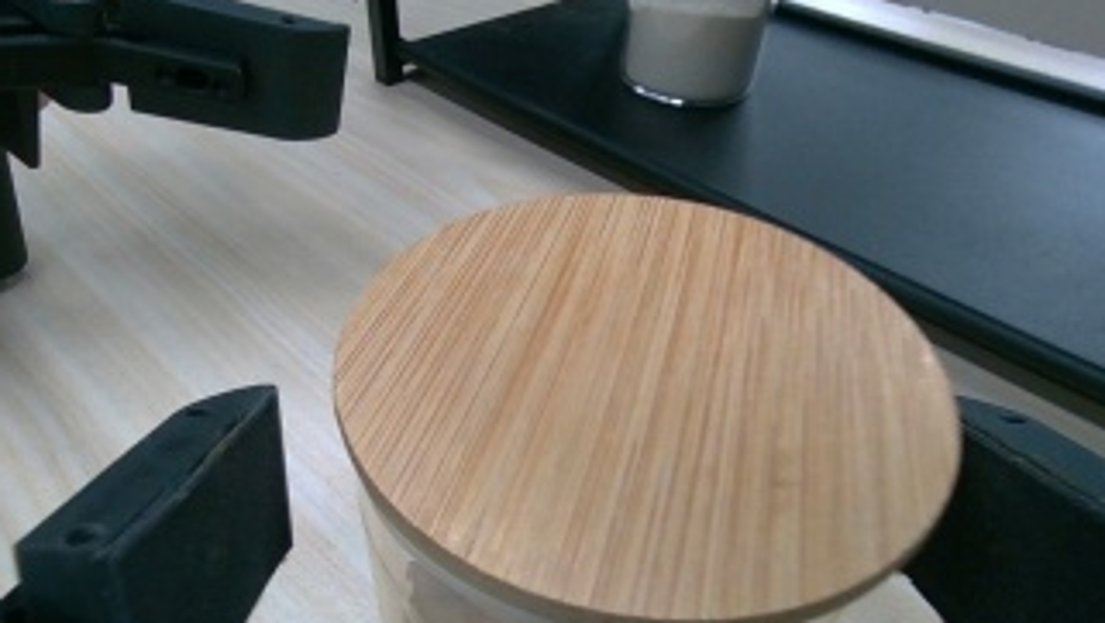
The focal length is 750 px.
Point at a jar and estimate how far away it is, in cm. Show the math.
Location: (700, 1)
Opposite edges: (628, 32), (762, 32)
Span in pixels = 762 − 628 = 134 px
True span ≈ 6.1 cm
Depth = focal length × true span / span in pixels = 750 × 6.1 / 134 = 34.1 cm
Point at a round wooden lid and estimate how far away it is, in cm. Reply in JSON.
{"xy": [648, 404], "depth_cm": 9.8}
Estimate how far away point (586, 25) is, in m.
0.443
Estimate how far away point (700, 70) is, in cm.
34.6
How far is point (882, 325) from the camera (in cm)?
10.6
